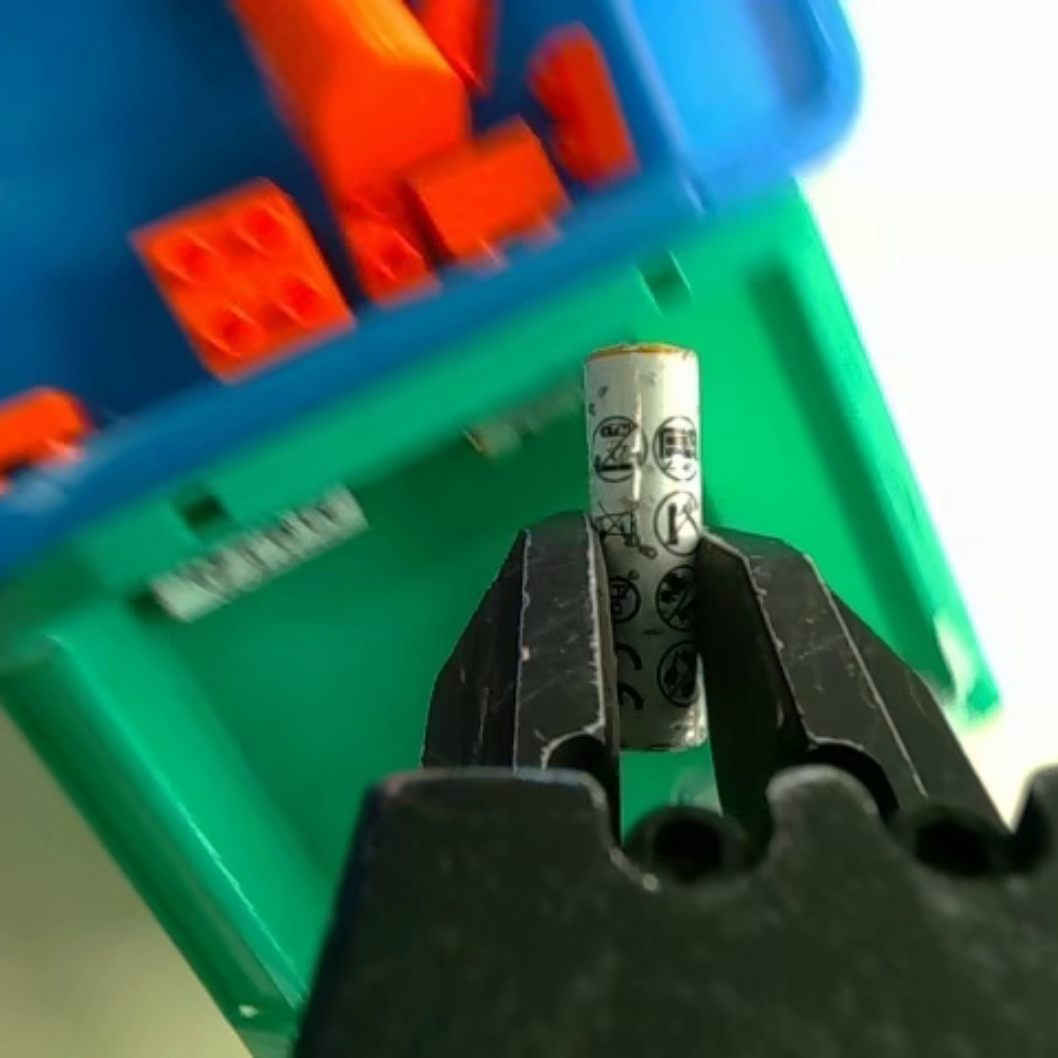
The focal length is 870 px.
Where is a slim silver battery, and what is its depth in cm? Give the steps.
Position in the image: (640, 386)
Edges: (641, 344), (651, 747)
Size in the image = √((651 − 641)² + (747 − 344)²) = 403 px
Real size ≈ 4.8 cm
Depth = focal length × real size / size in the image = 870 × 4.8 / 403 = 10.4 cm
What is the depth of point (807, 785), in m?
0.064
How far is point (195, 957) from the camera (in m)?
0.154
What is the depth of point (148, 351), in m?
0.173
